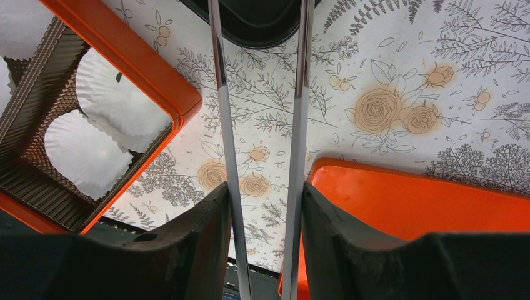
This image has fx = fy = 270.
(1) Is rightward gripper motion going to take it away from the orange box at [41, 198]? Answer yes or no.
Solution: yes
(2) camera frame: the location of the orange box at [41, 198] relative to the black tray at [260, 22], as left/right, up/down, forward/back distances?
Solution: 22.5 centimetres to the left, 15.1 centimetres down and 5.6 centimetres forward
